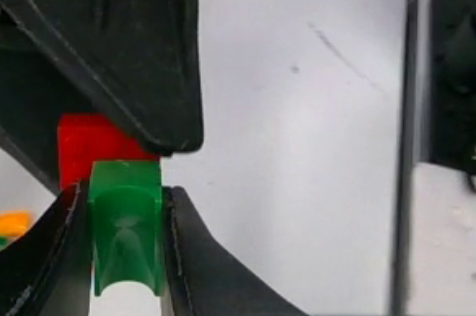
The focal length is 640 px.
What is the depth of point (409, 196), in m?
0.48
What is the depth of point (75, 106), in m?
0.19
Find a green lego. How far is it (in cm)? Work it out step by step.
Location: (124, 235)
Opposite edges: (92, 229), (162, 227)
Apparent span = √((162 − 92)² + (229 − 227)²) = 70 px
Actual span ≈ 1.2 cm
Depth = focal length × actual span / apparent span = 640 × 1.2 / 70 = 11.0 cm
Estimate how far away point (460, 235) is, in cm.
46.3
